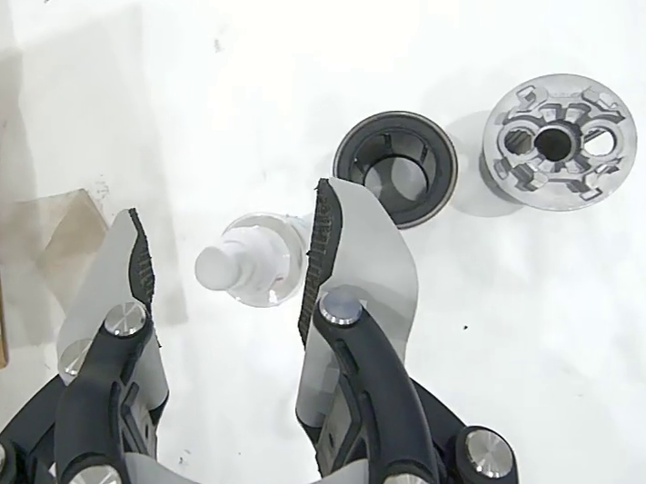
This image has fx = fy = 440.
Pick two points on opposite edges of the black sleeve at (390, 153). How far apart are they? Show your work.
Real size: about 5.0 cm
Edge pixels: (356, 125), (448, 200)
Size in pixels = sqrt((448 - 356)^2 + (200 - 125)^2) = 119 px
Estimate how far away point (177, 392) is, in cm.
28.4
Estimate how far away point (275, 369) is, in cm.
26.6
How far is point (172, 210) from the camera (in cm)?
29.4
